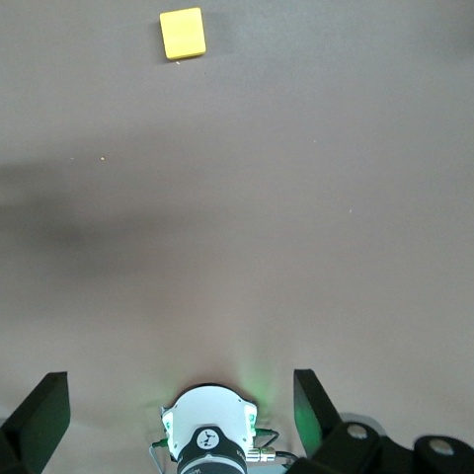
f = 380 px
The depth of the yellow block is 0.457 meters.
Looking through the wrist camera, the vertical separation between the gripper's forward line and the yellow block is 0.281 meters up.
